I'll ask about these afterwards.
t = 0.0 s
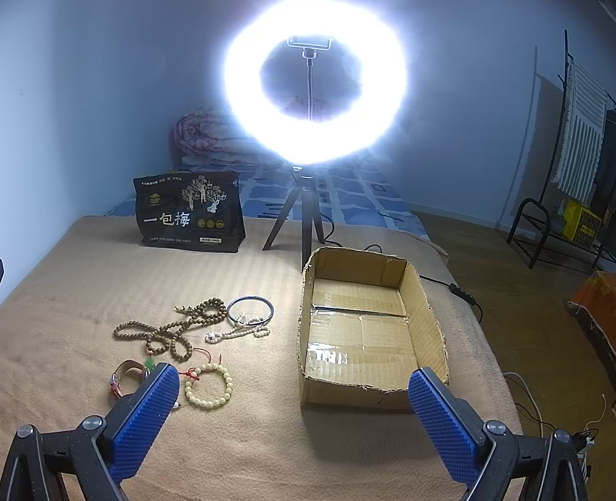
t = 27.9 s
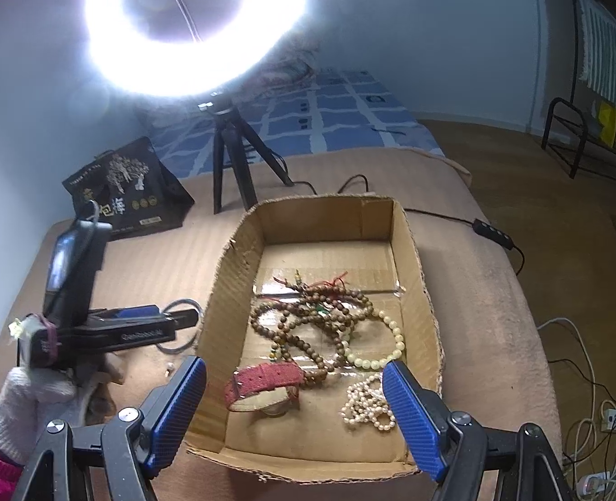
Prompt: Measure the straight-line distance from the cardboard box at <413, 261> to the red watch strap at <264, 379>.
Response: 15.8 centimeters

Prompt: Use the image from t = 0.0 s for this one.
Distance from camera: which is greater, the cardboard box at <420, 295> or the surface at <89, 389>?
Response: the cardboard box at <420, 295>

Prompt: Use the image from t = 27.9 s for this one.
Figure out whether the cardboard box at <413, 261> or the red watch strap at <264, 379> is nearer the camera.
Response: the red watch strap

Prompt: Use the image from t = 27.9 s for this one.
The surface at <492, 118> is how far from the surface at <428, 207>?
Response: 165.0 centimeters

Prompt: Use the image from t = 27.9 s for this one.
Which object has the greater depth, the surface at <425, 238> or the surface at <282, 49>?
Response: the surface at <282, 49>

